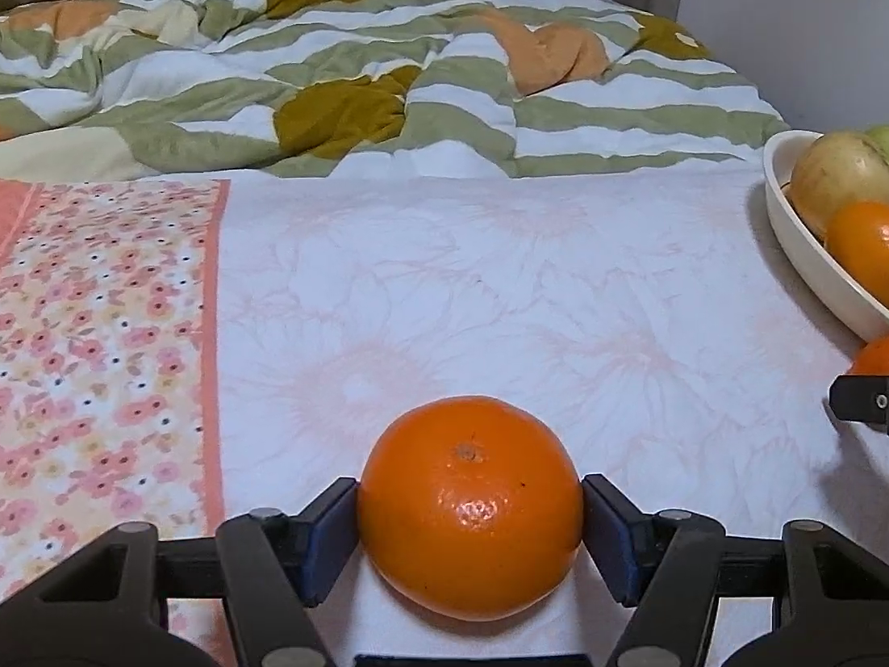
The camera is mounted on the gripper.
Vertical direction of the larger round orange at (468, 495) from the bowl at (822, 273) in the frame: down
In the image, the larger round orange at (468, 495) is, relative to the bowl at (822, 273), on the left.
toward the larger round orange at (468, 495), the camera-relative depth direction for the bowl at (822, 273): closer
